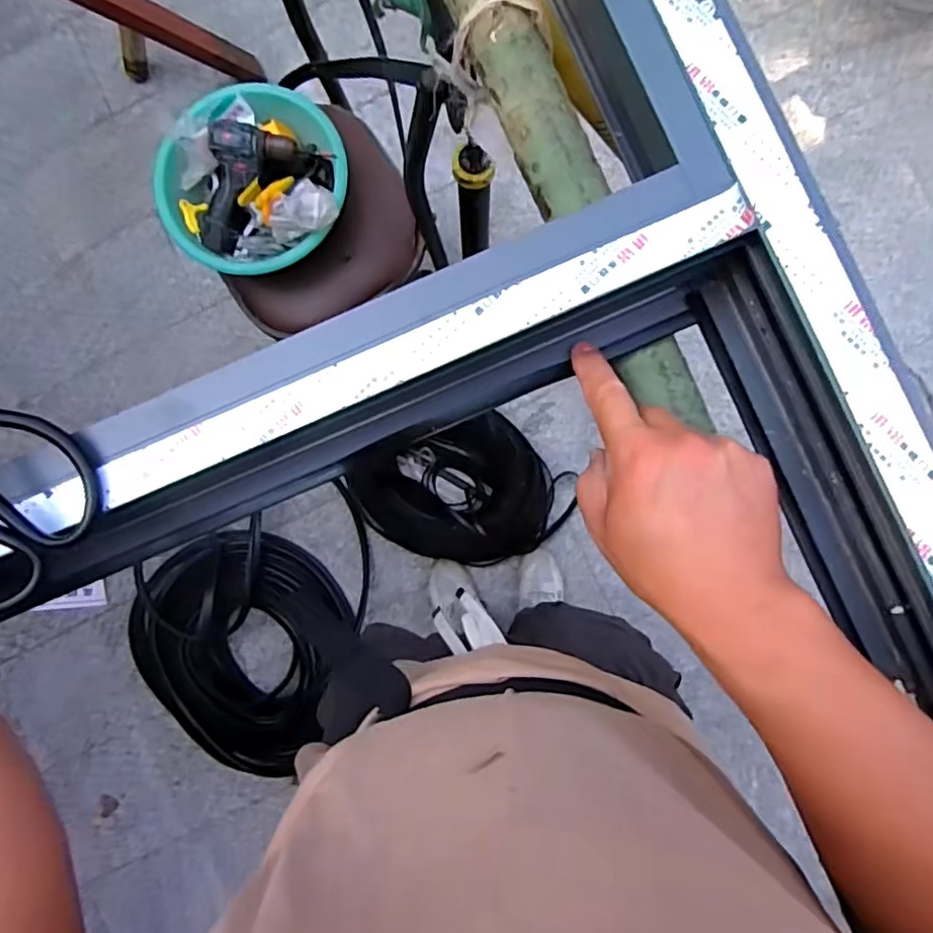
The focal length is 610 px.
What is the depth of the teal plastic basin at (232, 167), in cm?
100.4
